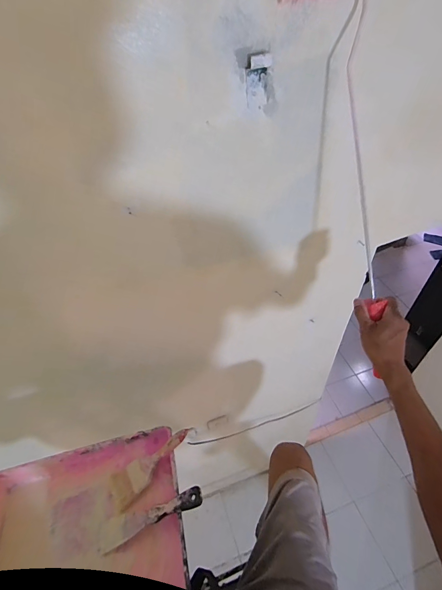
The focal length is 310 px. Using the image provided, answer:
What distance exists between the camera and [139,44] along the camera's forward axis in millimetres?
386

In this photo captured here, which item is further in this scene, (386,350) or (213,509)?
(213,509)

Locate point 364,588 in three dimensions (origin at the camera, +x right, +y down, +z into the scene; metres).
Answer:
(0.881, 1.809, 1.889)

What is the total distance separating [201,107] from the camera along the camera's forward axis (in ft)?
1.509

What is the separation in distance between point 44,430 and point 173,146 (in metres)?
0.908

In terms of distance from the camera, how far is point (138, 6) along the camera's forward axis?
36.4 cm

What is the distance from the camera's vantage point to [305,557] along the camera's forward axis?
0.524 m

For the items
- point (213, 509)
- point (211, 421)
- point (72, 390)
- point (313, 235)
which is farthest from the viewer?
point (213, 509)

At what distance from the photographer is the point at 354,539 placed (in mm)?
2066

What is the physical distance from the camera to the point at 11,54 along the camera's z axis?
1.319 feet

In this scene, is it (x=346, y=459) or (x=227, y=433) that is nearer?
(x=227, y=433)

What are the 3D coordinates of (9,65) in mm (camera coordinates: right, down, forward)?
(-281, -304, 406)

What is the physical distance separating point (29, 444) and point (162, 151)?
94.8 centimetres

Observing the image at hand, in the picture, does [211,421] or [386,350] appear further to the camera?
[211,421]

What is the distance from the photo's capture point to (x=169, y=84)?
1.402 feet

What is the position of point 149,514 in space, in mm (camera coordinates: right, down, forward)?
(-123, 380, 531)

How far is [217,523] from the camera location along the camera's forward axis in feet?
6.874

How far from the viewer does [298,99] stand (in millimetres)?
497

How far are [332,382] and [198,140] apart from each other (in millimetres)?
2577

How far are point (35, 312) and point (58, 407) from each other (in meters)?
0.389

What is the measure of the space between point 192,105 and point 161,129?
0.057 m

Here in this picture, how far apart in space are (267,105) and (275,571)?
764 mm

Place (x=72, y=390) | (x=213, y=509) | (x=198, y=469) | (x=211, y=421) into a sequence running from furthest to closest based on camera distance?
(x=213, y=509), (x=198, y=469), (x=211, y=421), (x=72, y=390)
